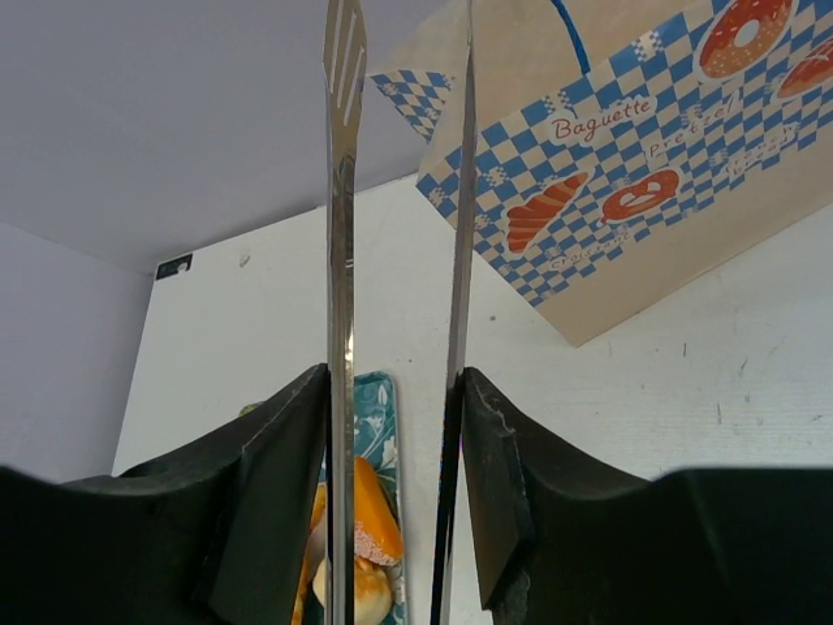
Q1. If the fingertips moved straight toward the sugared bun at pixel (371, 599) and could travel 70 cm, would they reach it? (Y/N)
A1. Y.

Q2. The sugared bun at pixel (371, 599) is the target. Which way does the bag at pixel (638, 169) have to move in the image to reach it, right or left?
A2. Left.

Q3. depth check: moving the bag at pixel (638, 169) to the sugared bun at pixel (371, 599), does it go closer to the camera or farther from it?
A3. Farther.

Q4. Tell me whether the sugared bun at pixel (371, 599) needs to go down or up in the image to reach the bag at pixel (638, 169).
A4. Up.

